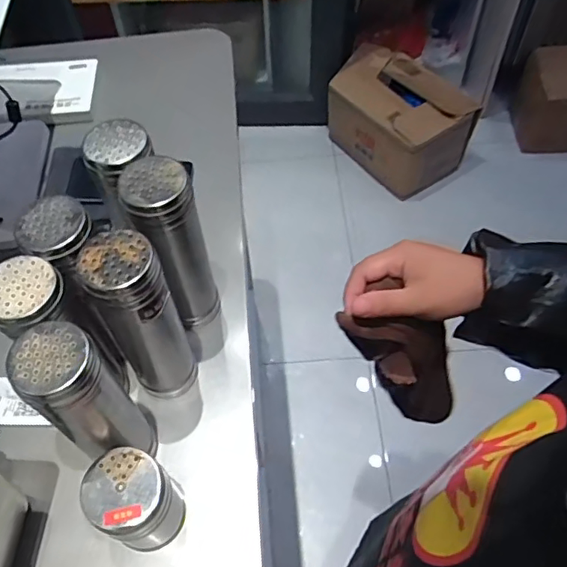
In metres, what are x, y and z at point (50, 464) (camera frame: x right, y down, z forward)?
(-0.236, 0.183, 0.532)

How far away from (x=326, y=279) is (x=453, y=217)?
51.0 cm

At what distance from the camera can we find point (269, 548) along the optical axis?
117.9cm

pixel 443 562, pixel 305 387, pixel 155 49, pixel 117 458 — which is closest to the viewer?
pixel 443 562

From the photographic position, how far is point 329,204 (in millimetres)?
1888

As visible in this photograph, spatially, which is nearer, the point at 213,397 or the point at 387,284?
the point at 387,284

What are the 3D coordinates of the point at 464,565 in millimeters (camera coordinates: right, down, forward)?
(87, 135, 260)

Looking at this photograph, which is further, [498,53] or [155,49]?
[498,53]

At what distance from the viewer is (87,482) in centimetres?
42.7

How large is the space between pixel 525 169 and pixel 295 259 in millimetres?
825

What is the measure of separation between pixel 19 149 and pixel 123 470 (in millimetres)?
550

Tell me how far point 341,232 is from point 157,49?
0.99m

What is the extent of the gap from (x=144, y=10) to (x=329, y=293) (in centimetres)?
105.9

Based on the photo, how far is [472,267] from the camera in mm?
431

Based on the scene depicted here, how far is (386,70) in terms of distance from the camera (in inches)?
71.59

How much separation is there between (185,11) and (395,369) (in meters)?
1.64

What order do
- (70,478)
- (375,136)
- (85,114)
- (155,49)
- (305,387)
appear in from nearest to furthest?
(70,478)
(85,114)
(155,49)
(305,387)
(375,136)

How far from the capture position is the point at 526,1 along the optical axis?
1.78 meters

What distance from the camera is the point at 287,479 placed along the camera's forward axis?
1332mm

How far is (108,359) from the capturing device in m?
0.56

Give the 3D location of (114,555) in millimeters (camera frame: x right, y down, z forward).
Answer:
(-156, 250, 481)

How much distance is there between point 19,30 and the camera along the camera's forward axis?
1.81 metres

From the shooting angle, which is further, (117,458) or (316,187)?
(316,187)
